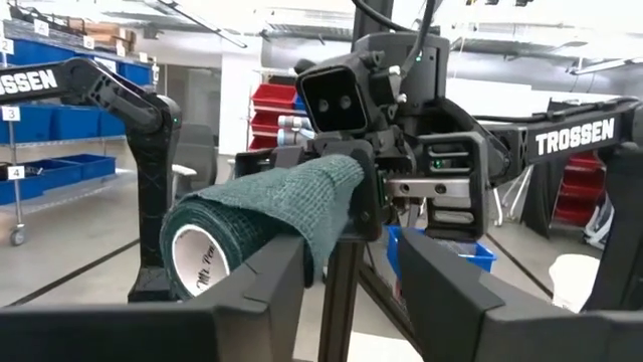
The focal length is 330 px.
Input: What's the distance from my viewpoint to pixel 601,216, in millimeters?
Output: 2976 mm
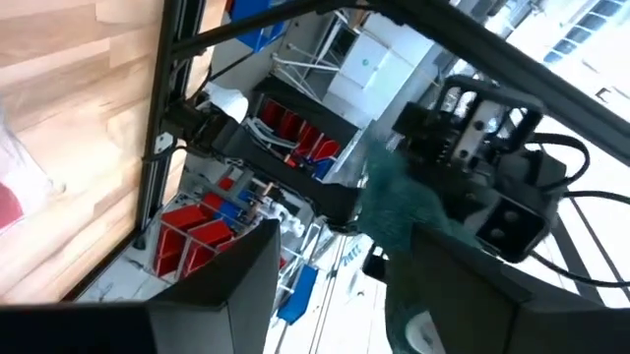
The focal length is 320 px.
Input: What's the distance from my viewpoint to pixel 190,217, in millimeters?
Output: 3179 mm
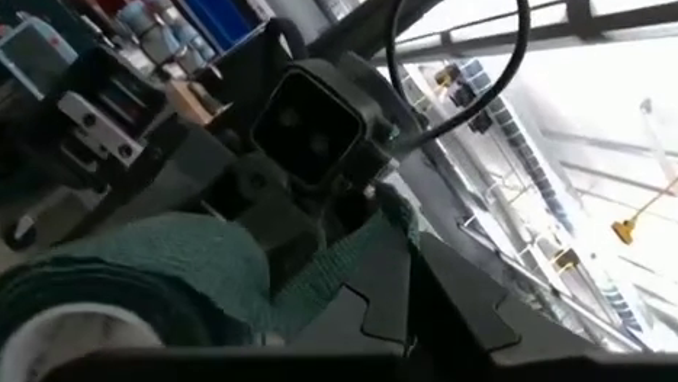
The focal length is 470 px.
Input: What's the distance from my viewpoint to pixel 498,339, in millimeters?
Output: 60 mm
